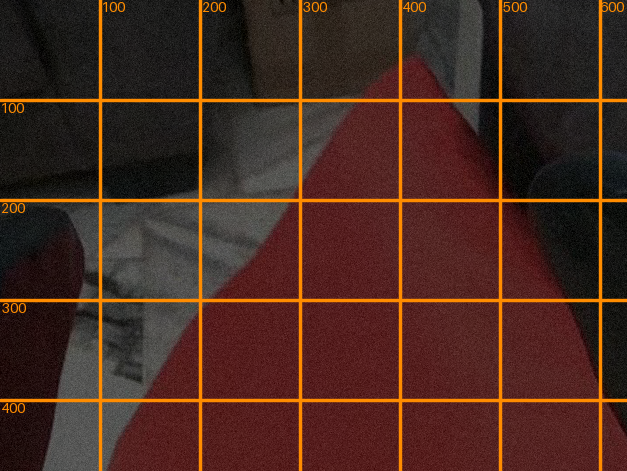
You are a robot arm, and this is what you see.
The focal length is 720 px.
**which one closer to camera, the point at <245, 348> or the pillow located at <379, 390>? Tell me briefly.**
The pillow located at <379, 390>, it seems.

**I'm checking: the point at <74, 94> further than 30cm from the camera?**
yes

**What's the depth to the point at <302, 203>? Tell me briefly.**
I'd say 33cm.

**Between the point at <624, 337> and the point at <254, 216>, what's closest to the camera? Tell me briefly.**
The point at <624, 337> is closer.

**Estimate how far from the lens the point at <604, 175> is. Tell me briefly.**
Roughly 9cm.

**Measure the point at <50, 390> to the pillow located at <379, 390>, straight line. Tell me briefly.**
My estimate is 17cm.

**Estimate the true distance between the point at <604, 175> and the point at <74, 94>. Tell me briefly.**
roughly 79cm

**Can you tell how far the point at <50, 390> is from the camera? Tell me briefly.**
Close to 8cm.

